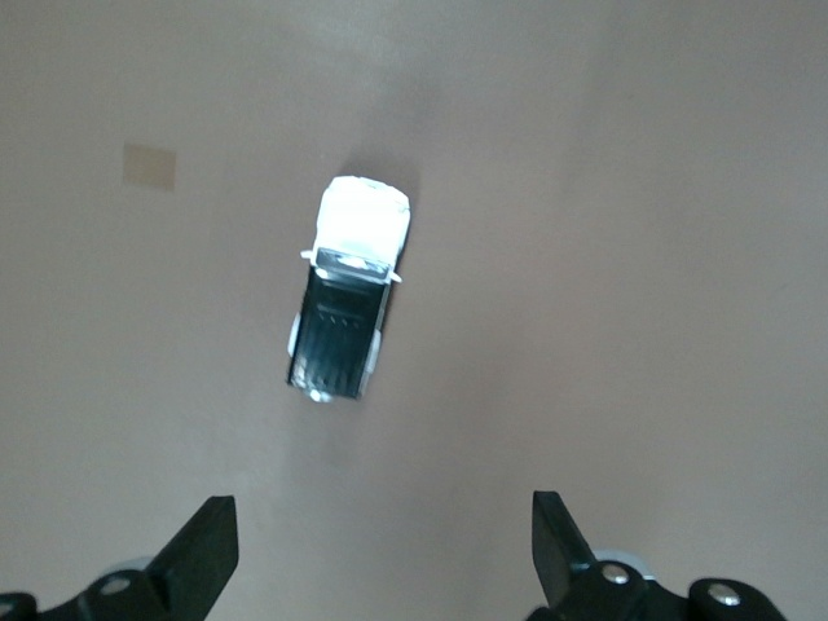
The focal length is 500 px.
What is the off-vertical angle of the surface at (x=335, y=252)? 60 deg
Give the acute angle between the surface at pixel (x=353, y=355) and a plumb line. 83 deg
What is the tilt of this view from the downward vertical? 14 deg
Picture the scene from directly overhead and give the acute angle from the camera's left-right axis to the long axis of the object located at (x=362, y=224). 77 deg
